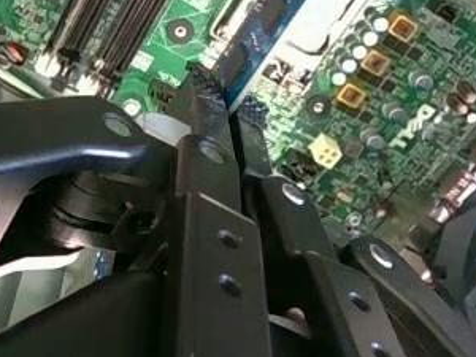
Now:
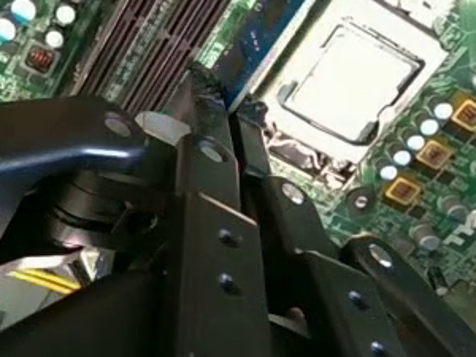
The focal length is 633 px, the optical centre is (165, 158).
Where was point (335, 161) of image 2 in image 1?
[295, 69]
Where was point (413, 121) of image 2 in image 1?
[358, 35]
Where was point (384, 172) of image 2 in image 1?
[335, 78]
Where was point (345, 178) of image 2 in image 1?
[304, 85]
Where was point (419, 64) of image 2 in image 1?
out of view
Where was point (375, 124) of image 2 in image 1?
[326, 37]
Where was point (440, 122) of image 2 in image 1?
[379, 35]
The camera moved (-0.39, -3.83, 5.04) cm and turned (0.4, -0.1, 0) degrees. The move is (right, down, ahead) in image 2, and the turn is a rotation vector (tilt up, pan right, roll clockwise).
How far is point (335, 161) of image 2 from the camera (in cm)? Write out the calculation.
Same point in image 1: (295, 69)
Lens distortion: small
Without the rotation = (295, 69) rotated by (-0.4, 0.1, 0) degrees = (296, 73)
Shift in y = 73 - 161 = -88 px
Pixels from centre = 73 - 158 = -85 px
Depth = (focal length * move down - pixels from centre * move ahead) / shift = (633 * (-3.83) - (-85) * 5.04) / (-88) = (-2424.39 - (-428.4)) / (-88) = -1995.99 / (-88) = 22.7 cm
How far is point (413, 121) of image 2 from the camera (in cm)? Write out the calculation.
Same point in image 1: (358, 35)
Lens distortion: small
Without the rotation = (358, 35) rotated by (-0.4, 0.1, 0) degrees = (359, 40)
Shift in y = 40 - 121 = -81 px
Pixels from centre = 40 - 158 = -118 px
Depth = (focal length * move down - pixels from centre * move ahead) / shift = (633 * (-3.83) - (-118) * 5.04) / (-81) = (-2424.39 - (-594.72)) / (-81) = -1829.67 / (-81) = 22.6 cm
